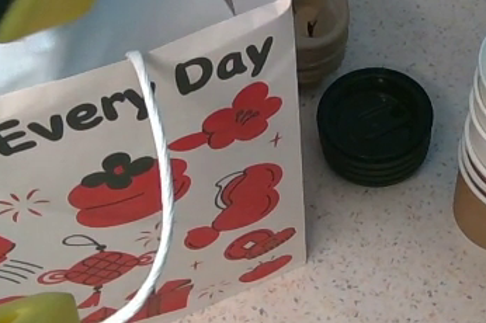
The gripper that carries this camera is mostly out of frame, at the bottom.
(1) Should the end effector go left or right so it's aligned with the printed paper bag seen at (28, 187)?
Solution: Confirmed: left.
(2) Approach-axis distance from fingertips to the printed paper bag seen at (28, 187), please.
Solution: 12 cm along the approach axis.
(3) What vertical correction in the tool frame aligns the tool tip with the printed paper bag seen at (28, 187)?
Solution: It's 5 cm down.
